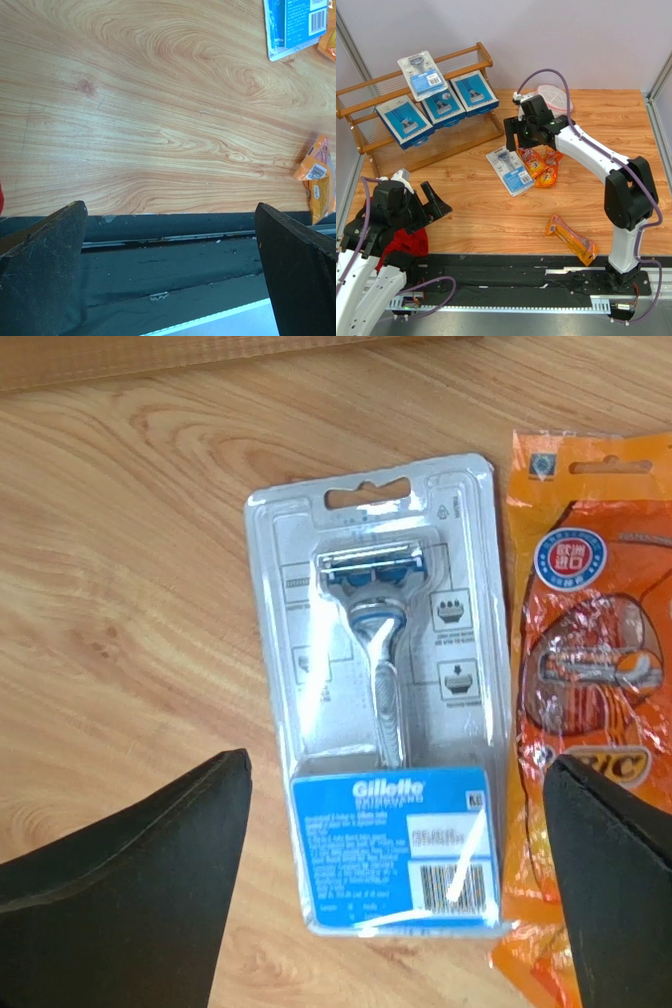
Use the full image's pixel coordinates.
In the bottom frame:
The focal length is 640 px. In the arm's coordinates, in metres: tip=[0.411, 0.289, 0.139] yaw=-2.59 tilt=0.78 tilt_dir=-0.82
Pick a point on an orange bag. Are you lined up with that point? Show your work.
Orange bag: pixel (596, 664)
Spot straight below the gripper: (450, 700)
Offset right in the picture ≈ 0.054 m
Offset up in the picture ≈ 0.017 m
Picture right, in the arm's axes = (cos(yaw), sin(yaw)) = (cos(-2.59), sin(-2.59)) = (-0.852, -0.524)
Picture up, in the arm's axes = (-sin(yaw), cos(yaw)) = (0.524, -0.852)
Move = offset right × picture right + offset up × picture up = 0.054 × (-0.852, -0.524) + 0.017 × (0.524, -0.852) = (-0.037, -0.043) m
New position = tip + move = (0.411, 0.289) + (-0.037, -0.043) = (0.374, 0.246) m
Length of the move = √((-0.037)² + (-0.043)²) = 0.057 m
Lined up (within 0.02 m)? 0.057 ≥ 0.02, so no
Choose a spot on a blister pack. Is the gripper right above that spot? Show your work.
Blister pack: pixel (387, 708)
Spot straight below the gripper: (450, 700)
Offset right in the picture ≈ -0.027 m
Offset up in the picture ≈ -0.003 m
Picture right, in the arm's axes = (cos(yaw), sin(yaw)) = (cos(-2.59), sin(-2.59)) = (-0.852, -0.524)
Picture up, in the arm's axes = (-sin(yaw), cos(yaw)) = (0.524, -0.852)
Move = offset right × picture right + offset up × picture up = -0.027 × (-0.852, -0.524) + (-0.003) × (0.524, -0.852) = (0.021, 0.017) m
New position = tip + move = (0.411, 0.289) + (0.021, 0.017) = (0.432, 0.306) m
Length of the move = √(0.021² + 0.017²) = 0.027 m
Lined up (within 0.02 m)? 0.027 ≥ 0.02, so no
